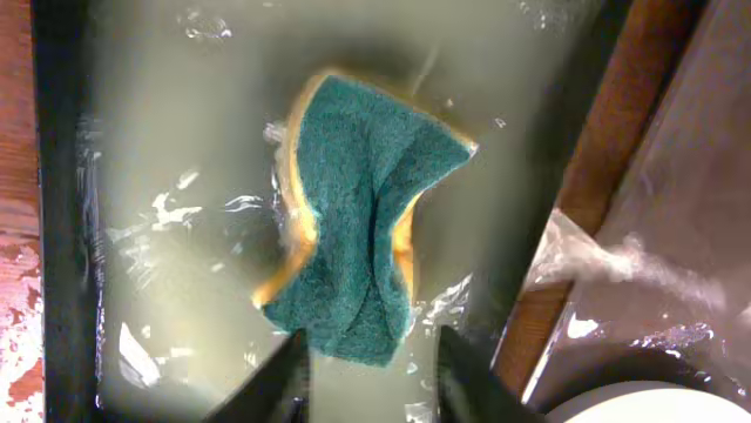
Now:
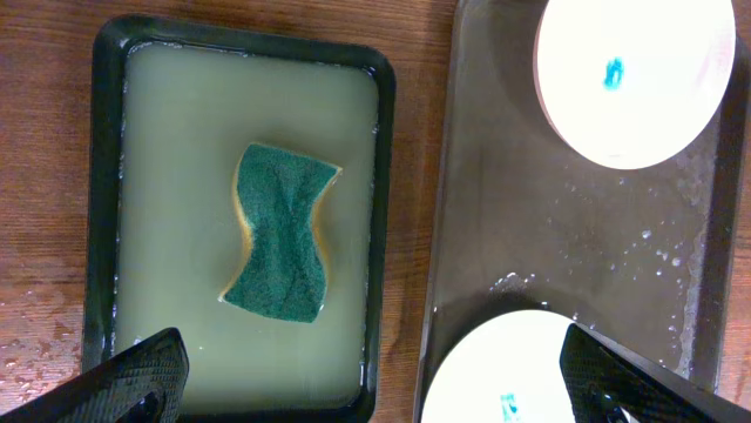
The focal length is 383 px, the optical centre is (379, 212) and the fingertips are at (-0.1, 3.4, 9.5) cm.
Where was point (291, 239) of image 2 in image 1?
[372, 246]
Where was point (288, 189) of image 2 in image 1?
[379, 166]
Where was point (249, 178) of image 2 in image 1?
[319, 140]
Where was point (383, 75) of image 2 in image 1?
out of view
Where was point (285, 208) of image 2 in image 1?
[370, 194]
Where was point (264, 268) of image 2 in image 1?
[327, 283]
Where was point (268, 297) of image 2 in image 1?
[326, 327]
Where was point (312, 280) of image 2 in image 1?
[391, 307]
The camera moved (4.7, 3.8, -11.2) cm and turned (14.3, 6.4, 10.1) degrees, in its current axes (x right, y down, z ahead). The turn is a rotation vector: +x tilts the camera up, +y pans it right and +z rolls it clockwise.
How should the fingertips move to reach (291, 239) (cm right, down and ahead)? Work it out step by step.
Match in image 1: (372, 246)
Lens distortion: small
With the camera's turn undone = (372, 246) rotated by (-14.3, -6.4, -10.1) degrees = (343, 352)
Disparity in y = 352 - 239 = 113 px
Pixels from centre = 352 - 212 = 140 px
Depth = (focal length * move down - pixels from centre * move ahead) / disparity = (383 * 3.8 - 140 * (-11.2)) / 113 = (1455.4 - (-1568)) / 113 = 3023.4 / 113 = 26.8 cm
Right of the camera = (x - centre x) * depth / focal length = (291 - 379) * 26.8 / 383 = -6.2 cm
Down from the camera = (y - centre y) * depth / focal length = (239 - 212) * 26.8 / 383 = 1.9 cm
From the fingertips = (right, down, depth) - fingertips = (-6.2, 1.9, 26.8) - (-0.1, 3.4, 9.5) = (-6.1, -1.5, 17.3) cm
Between the fingers? no
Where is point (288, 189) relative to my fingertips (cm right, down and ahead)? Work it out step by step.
Match in image 1: (379, 166)
Lens distortion: small
With the camera's turn undone = (379, 166) rotated by (-14.3, -6.4, -10.1) degrees = (336, 266)
Disparity in y = 266 - 189 = 77 px
Pixels from centre = 266 - 212 = 54 px
Depth = (focal length * move down - pixels from centre * move ahead) / disparity = (383 * 3.8 - 54 * (-11.2)) / 77 = (1455.4 - (-604.8)) / 77 = 2060.2 / 77 = 26.8 cm
Right of the camera = (x - centre x) * depth / focal length = (288 - 379) * 26.8 / 383 = -6.4 cm
Down from the camera = (y - centre y) * depth / focal length = (189 - 212) * 26.8 / 383 = -1.6 cm
From the fingertips = (right, down, depth) - fingertips = (-6.4, -1.6, 26.8) - (-0.1, 3.4, 9.5) = (-6.3, -5.0, 17.3) cm
Between the fingers? no
